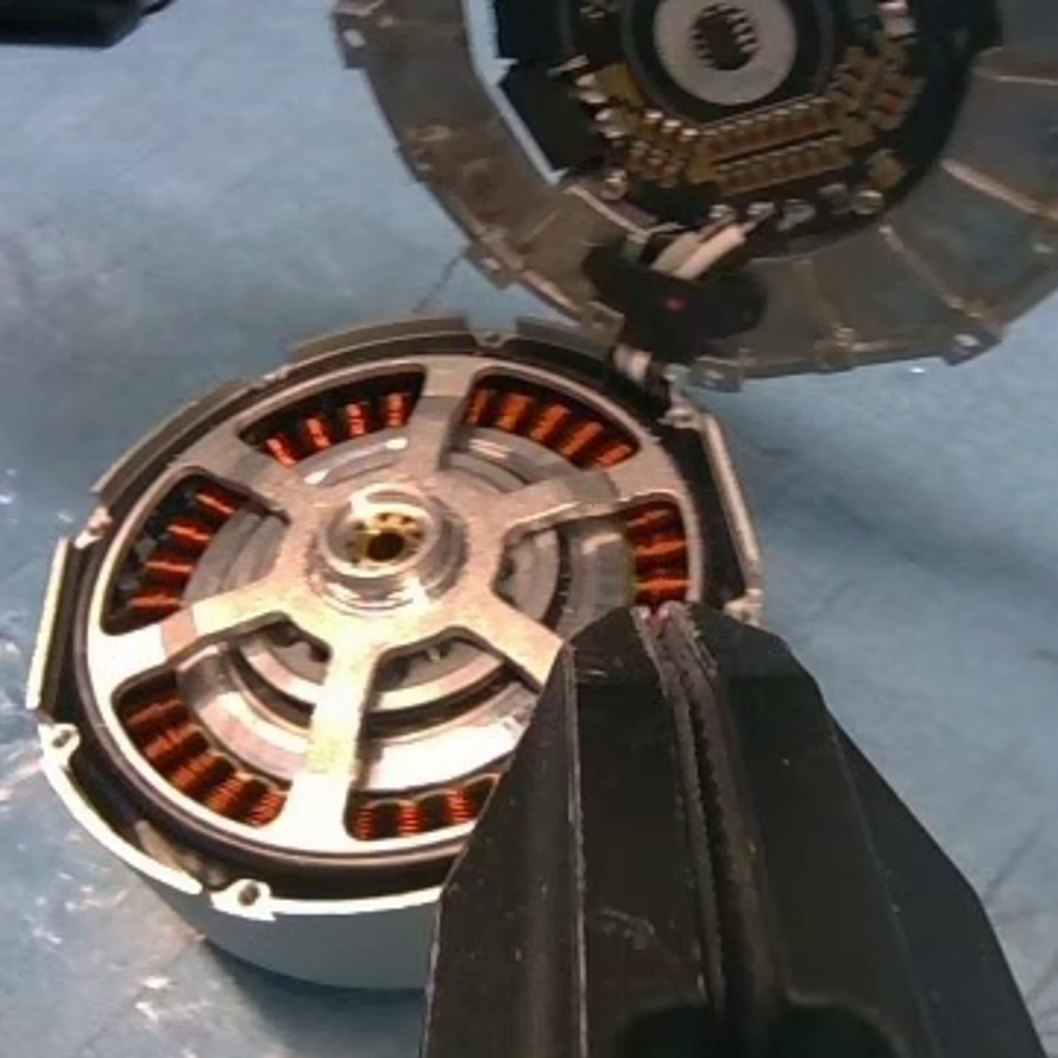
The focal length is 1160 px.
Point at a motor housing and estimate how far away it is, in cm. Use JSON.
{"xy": [394, 666], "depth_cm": 13.9}
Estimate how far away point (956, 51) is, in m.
0.113
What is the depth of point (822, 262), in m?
0.135
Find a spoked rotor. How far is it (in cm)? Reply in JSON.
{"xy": [370, 564], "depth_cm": 14.6}
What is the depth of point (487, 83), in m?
0.138
